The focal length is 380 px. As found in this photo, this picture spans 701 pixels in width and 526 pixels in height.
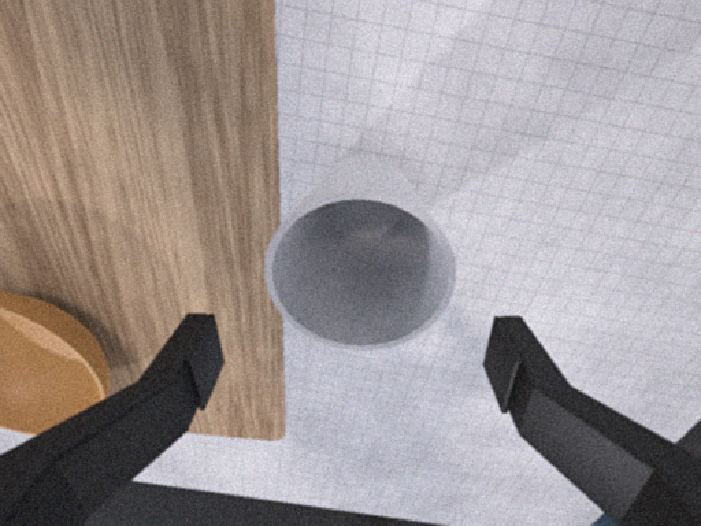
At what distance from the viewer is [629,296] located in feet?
0.808

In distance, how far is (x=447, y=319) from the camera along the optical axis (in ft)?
0.867

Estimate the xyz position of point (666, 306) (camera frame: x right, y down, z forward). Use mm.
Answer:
(204, 28, 248)

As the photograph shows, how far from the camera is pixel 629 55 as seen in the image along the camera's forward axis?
177 millimetres

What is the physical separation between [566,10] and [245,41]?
0.476ft

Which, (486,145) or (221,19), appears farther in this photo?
(486,145)

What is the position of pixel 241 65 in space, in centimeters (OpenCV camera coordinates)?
(-5.3, -9.6, 18.7)

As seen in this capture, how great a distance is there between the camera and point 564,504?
0.378m

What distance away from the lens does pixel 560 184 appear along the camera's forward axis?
210 mm

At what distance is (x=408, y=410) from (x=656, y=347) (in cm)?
18.3

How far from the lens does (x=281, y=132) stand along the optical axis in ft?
0.669

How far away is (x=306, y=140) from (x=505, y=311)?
0.169m

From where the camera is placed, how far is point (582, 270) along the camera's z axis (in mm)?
238

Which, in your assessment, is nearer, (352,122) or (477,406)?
(352,122)

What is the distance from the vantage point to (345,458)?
1.170ft

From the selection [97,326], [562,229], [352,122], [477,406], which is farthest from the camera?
[477,406]

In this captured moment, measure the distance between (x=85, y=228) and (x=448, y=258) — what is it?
0.740ft
